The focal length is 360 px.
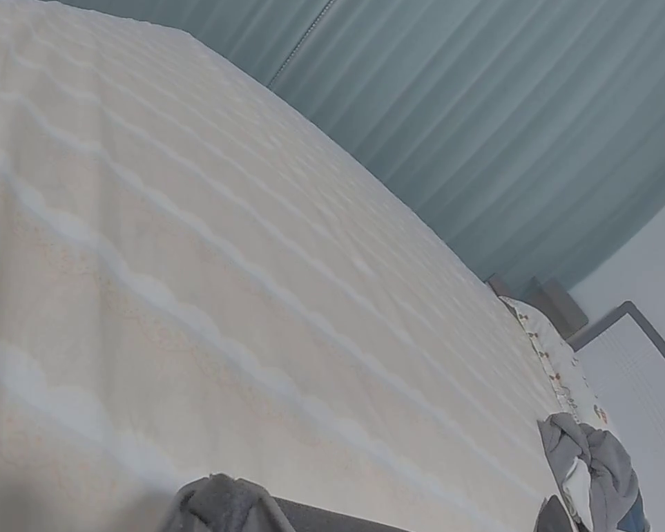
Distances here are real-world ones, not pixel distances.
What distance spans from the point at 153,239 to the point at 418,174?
1419mm

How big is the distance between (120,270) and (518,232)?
1786mm

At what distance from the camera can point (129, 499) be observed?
0.089 meters

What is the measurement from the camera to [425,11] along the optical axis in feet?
3.945

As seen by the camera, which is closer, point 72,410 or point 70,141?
point 72,410

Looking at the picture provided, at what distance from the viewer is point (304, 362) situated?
0.218 meters

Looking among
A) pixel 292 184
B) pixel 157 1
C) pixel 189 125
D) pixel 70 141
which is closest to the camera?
pixel 70 141

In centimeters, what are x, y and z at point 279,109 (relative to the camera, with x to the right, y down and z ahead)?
(-11.2, -37.6, 83.2)

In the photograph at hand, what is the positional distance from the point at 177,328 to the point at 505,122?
159.1 centimetres

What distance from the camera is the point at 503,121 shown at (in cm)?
140.7

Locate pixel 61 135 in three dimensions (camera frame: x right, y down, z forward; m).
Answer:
(-0.173, -0.095, 0.188)

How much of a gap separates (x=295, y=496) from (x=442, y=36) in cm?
151.9

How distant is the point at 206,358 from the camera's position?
0.159m

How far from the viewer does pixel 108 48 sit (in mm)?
385

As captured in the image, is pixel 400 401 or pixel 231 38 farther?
pixel 231 38

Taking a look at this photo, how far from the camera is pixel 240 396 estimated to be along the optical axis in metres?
0.160

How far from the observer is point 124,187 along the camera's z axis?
0.200m

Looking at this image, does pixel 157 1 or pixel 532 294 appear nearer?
pixel 157 1

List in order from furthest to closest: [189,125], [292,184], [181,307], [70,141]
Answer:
[292,184] > [189,125] > [70,141] > [181,307]

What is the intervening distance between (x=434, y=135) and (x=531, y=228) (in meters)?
0.647

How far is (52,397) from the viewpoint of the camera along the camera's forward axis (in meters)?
0.091

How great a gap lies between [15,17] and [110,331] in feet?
1.495

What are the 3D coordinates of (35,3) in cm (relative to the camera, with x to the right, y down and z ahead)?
(-40.0, -41.8, 34.9)
